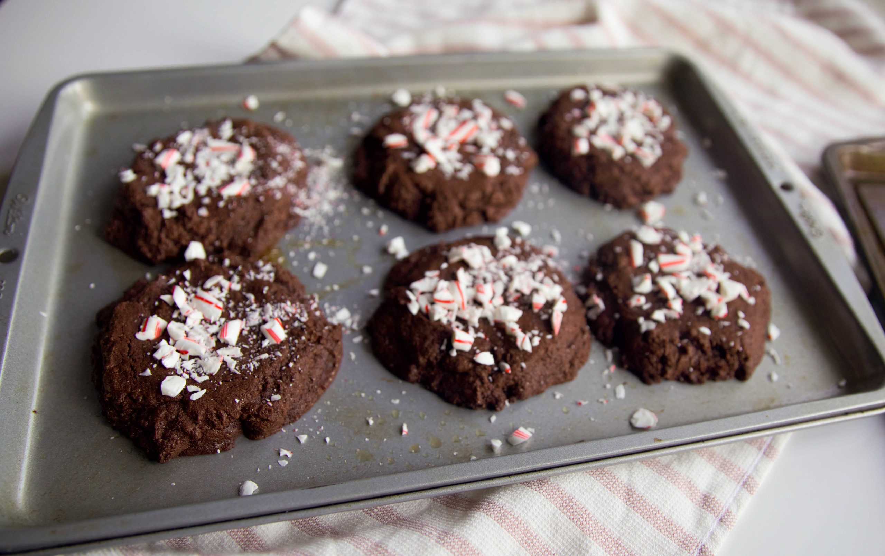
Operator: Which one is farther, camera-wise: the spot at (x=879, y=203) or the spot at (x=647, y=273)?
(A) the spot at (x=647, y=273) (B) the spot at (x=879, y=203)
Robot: B
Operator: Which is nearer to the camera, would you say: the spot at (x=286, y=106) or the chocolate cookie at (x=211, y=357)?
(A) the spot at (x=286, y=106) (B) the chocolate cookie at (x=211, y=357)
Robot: B
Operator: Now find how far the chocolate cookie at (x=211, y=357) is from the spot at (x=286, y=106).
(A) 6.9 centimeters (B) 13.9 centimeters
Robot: B
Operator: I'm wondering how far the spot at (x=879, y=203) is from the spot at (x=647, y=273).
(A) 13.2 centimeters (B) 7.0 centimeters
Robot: A
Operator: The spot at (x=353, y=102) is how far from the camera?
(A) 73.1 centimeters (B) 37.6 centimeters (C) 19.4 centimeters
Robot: B
